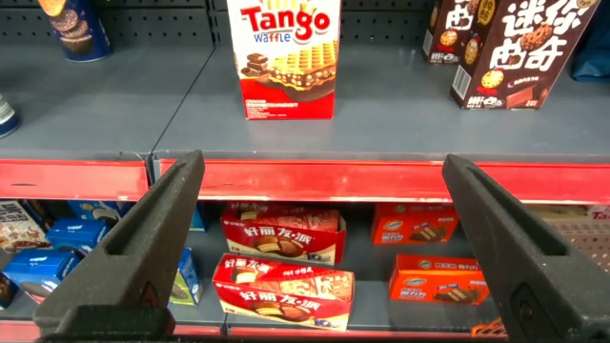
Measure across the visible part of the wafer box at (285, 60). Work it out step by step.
Actual span: about 9.1 cm
Endpoints: (234, 60), (337, 60)
Span in pixels = 337 - 234 = 103 px
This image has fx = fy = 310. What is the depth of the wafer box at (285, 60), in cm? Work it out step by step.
Distance = focal length * actual span / span in pixels = 310 * 9.1 / 103 = 27.4 cm
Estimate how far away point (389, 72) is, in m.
0.396
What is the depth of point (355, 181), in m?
0.272
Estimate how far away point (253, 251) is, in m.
0.605
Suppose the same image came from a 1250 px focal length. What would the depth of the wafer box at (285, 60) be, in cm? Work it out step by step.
Distance = focal length * actual span / span in pixels = 1250 * 9.1 / 103 = 110.4 cm
